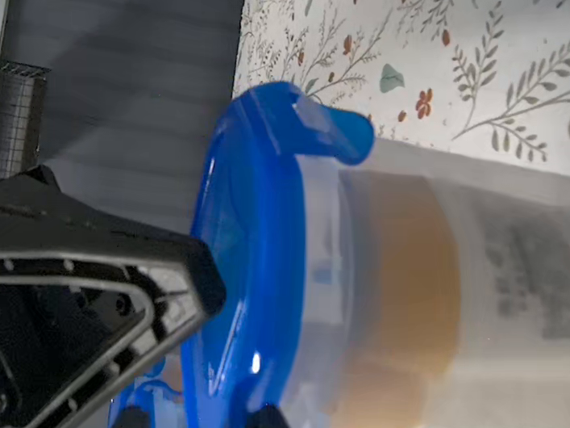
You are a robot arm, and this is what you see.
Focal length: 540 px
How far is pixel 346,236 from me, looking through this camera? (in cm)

10.7cm

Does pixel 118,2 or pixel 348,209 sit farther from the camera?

Pixel 118,2

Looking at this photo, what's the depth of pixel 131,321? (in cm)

12.5cm

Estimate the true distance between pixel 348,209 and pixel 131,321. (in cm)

5.5cm

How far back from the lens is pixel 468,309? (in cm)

11.7cm

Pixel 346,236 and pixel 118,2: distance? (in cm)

78.2cm

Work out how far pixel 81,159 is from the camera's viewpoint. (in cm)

78.9cm

